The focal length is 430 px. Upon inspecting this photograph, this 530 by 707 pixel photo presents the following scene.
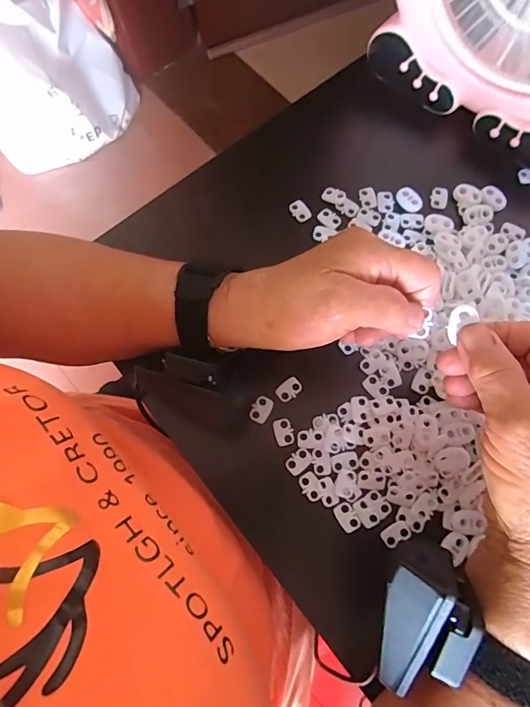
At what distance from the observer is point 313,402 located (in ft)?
1.02

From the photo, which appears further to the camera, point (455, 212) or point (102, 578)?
point (455, 212)

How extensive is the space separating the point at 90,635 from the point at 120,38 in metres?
1.79

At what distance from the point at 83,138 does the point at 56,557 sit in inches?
51.61

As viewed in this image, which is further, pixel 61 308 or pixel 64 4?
pixel 64 4

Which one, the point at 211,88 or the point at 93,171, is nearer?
the point at 93,171

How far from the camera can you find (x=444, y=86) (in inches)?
13.74

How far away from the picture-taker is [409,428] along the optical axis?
301 mm

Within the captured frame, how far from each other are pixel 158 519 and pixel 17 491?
0.234 ft

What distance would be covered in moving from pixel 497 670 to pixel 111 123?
4.801 ft

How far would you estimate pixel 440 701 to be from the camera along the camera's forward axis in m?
0.21

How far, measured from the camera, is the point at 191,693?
0.17 meters

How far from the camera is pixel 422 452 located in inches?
11.69

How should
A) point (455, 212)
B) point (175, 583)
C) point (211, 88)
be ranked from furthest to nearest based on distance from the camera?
1. point (211, 88)
2. point (455, 212)
3. point (175, 583)

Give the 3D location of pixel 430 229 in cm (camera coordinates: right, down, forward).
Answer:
(13.1, -9.8, 34.2)

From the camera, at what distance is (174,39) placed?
1.54 m

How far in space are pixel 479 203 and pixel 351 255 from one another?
0.19m

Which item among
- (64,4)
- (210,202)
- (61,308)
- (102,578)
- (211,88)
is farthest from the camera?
(211,88)

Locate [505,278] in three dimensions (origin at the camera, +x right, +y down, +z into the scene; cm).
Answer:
(18.1, -5.7, 32.6)

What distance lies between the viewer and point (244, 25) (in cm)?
149.6

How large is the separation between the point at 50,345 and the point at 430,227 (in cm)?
29.1

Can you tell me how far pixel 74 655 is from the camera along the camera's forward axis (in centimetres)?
16.0

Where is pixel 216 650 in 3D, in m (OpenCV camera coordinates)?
(-0.021, 0.132, 0.193)
